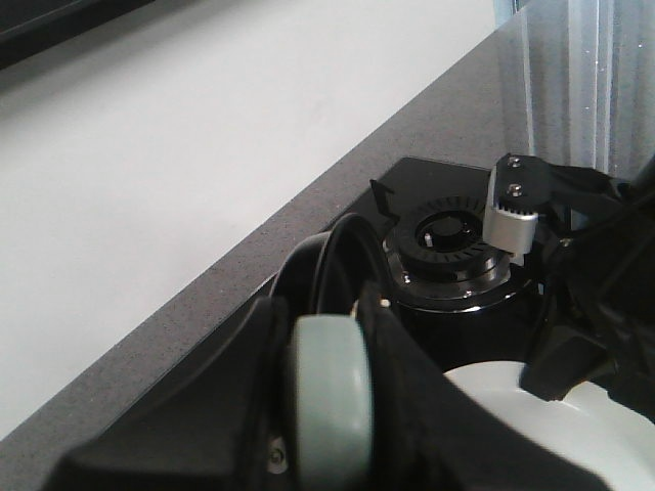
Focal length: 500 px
Query: how far between the surface at <237, 204> and the surface at <606, 439>
(in inches) Return JSON.
Result: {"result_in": 19}
Query: Say the depth of the surface at <306, 438>. (in inches) Return JSON.
Result: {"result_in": 3}
Query: Is the surface at <39, 171> located more distant from the camera compared to the surface at <606, 439>? Return JSON.
Result: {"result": true}
Query: When you look at this picture and think about how far things are from the camera, which would you say is nearer, the surface at <481, 451> or the surface at <237, 204>? Return JSON.
Result: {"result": "surface at <481, 451>"}
Query: Can you tell me which is farther away, the surface at <234, 170> or the surface at <310, 325>? Return JSON.
Result: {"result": "surface at <234, 170>"}
Query: What's the 3D distance the surface at <481, 451> to the surface at <234, 170> in inches? Return JSON.
Result: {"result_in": 24}
